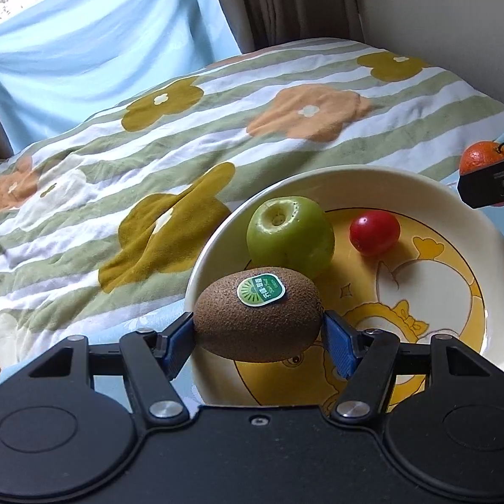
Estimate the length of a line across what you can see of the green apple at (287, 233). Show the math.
True size ≈ 5.2 cm
Endpoints: (248, 224), (334, 244)
Size in the image = √((334 - 248)² + (244 - 224)²) = 88 px
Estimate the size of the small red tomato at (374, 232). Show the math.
True size ≈ 2.9 cm
Endpoints: (361, 213), (387, 250)
Size in the image = √((387 - 361)² + (250 - 213)²) = 45 px
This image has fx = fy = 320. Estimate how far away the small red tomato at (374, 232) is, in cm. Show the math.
Depth = focal length · true size / size in the image = 320 · 2.9 / 45 = 20.6 cm
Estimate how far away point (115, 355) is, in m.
0.09
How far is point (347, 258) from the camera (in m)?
0.20
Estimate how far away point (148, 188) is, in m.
0.63
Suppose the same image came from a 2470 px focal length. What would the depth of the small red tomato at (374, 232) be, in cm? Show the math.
Depth = focal length · true size / size in the image = 2470 · 2.9 / 45 = 159.2 cm
